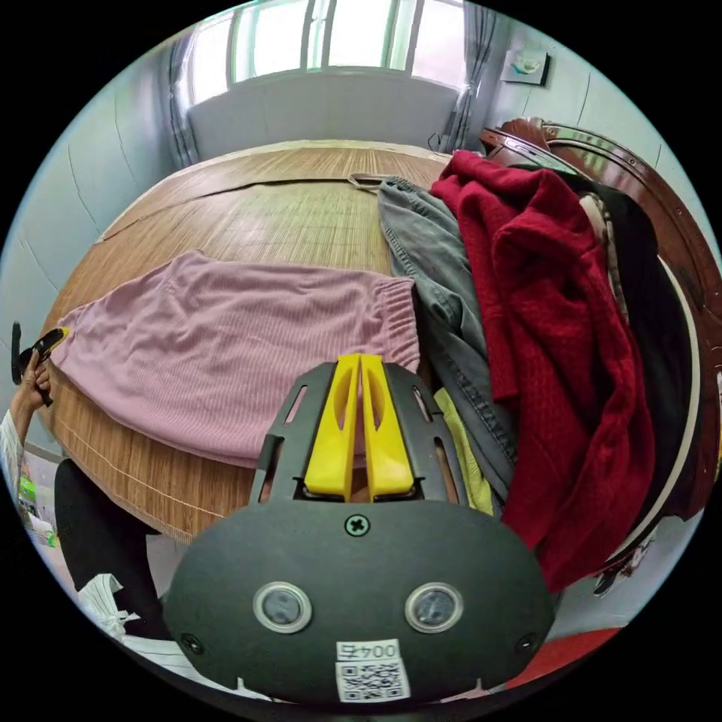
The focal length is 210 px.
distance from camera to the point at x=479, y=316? 241 mm
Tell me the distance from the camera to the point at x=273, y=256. 387 mm
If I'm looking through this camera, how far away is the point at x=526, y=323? 182 mm
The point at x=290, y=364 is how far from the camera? 270 mm
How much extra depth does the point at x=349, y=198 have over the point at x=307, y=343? 232 mm
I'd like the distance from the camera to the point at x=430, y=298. 250 mm
